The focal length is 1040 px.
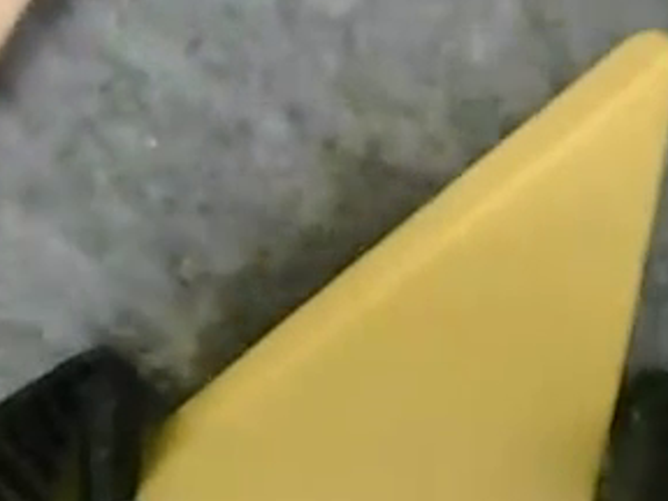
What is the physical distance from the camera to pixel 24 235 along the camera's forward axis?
10.5cm

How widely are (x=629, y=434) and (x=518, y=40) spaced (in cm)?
4.2

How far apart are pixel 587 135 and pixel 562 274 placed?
1.4 centimetres

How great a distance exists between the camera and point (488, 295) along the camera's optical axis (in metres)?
0.105

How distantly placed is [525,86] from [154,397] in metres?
0.051

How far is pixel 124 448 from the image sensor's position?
10.9cm

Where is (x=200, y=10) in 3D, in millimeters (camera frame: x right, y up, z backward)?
(-12, 22, -96)

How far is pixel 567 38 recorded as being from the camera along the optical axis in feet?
0.330

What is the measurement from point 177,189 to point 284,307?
18mm

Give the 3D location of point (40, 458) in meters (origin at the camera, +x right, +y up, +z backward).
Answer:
(-0.028, -0.020, -0.100)

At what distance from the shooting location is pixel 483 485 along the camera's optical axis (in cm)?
11.5

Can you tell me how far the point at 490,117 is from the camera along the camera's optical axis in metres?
0.103

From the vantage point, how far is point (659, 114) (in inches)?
3.93

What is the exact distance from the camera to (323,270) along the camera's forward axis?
0.360 feet

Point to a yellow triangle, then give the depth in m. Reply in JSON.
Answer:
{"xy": [434, 425], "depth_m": 0.112}
